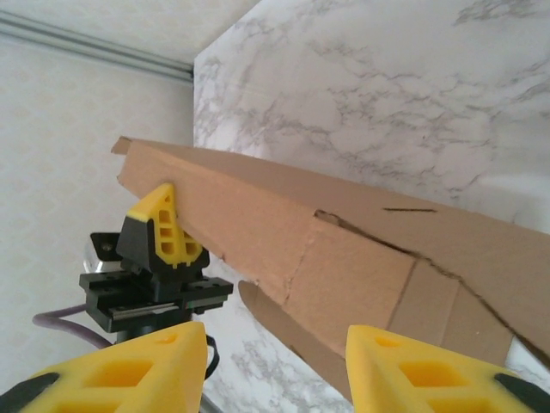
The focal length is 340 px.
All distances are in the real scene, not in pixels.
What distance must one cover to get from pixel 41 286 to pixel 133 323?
1.636 ft

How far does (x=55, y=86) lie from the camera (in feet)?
2.074

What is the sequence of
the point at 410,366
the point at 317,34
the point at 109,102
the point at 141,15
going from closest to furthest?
the point at 410,366
the point at 317,34
the point at 141,15
the point at 109,102

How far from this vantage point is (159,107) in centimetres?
75.7

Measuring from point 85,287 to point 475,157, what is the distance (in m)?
0.325

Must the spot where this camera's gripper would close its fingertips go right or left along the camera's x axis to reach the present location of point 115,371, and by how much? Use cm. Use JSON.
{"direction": "left", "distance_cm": 3.4}

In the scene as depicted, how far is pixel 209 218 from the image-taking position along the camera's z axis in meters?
0.218

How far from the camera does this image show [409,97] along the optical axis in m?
0.327

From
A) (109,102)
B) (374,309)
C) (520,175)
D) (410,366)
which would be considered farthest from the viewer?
(109,102)

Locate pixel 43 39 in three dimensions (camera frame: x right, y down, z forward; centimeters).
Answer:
(-42.0, -30.9, 60.9)

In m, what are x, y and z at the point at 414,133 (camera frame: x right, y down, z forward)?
(0.134, -0.072, 0.323)

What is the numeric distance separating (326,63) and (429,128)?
6.61 inches

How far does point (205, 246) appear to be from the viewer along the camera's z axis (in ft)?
0.710

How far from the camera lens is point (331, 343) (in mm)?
130

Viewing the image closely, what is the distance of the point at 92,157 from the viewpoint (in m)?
0.665

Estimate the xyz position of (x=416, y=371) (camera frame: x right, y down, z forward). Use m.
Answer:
(0.030, 0.034, 0.071)

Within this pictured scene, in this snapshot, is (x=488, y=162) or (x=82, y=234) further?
(x=82, y=234)

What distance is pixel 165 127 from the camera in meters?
0.763

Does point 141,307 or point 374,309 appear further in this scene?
point 141,307

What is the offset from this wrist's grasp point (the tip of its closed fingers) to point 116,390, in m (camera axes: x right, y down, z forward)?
(-0.028, -0.004, -0.034)

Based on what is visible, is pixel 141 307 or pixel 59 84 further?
pixel 59 84

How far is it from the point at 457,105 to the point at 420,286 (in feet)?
0.774

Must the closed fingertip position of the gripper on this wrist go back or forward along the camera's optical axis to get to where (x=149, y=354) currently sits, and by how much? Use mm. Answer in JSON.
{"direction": "back", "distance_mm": 21}

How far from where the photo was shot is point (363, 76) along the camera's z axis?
0.370 meters

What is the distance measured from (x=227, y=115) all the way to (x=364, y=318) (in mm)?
544

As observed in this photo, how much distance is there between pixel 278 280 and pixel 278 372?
38.6 cm

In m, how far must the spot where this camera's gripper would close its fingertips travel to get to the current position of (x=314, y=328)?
0.048
